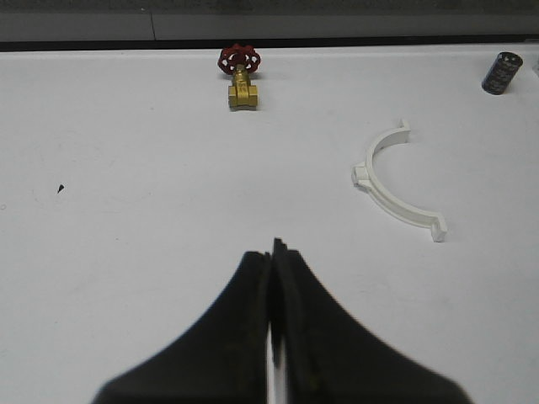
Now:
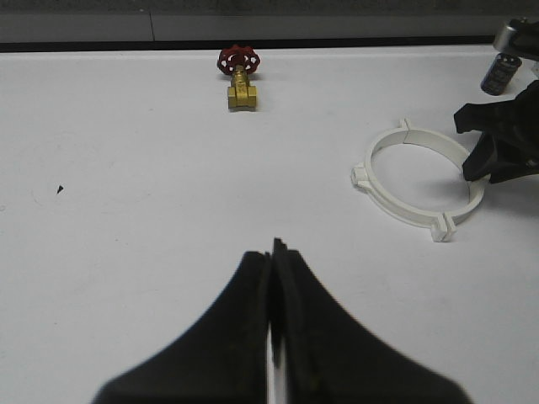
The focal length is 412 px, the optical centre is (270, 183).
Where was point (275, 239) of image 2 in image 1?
[276, 239]
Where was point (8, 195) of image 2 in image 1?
[9, 194]
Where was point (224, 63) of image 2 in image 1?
[225, 62]
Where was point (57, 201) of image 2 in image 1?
[58, 200]
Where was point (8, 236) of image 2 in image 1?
[9, 235]
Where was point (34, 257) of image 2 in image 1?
[35, 256]
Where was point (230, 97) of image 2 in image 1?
[231, 96]
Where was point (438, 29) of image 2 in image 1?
[439, 28]
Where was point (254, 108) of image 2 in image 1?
[255, 108]
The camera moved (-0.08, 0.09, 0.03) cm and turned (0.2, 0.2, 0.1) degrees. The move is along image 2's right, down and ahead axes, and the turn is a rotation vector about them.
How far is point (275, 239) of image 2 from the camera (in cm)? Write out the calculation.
Match in image 1: (276, 239)
Lens distortion: small
Without the rotation = (276, 239) rotated by (-0.2, -0.2, -0.1) degrees = (275, 240)
Disparity in y = 240 - 239 = 1 px, too small to triangulate
Estimated depth ~ 38.5 cm
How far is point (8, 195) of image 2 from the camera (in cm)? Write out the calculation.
Match in image 1: (9, 194)
Lens distortion: small
Without the rotation = (9, 194) rotated by (-0.2, -0.2, -0.1) degrees = (7, 196)
Disparity in x = 7 - 8 = -1 px, too small to triangulate
Estimated depth ~ 40.0 cm
